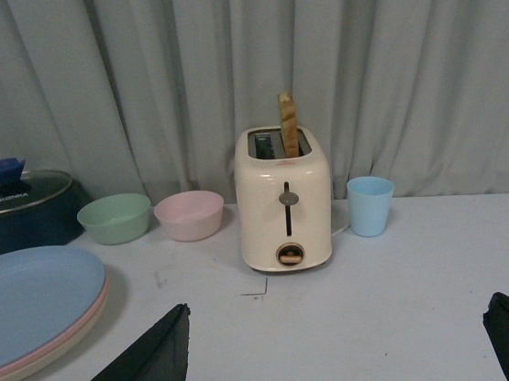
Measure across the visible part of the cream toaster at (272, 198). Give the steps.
Actual span ~ 12.6 cm
Edges: (237, 199), (330, 198)
Span in pixels = sqrt((330 - 237)**2 + (199 - 198)**2) = 93 px
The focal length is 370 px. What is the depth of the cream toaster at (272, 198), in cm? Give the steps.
Depth = focal length * actual span / span in pixels = 370 * 12.6 / 93 = 50.1 cm
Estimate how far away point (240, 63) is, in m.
0.570
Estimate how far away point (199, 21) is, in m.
0.537
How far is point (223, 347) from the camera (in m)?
0.420
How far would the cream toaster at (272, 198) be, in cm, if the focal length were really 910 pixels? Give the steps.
Depth = focal length * actual span / span in pixels = 910 * 12.6 / 93 = 123.3 cm
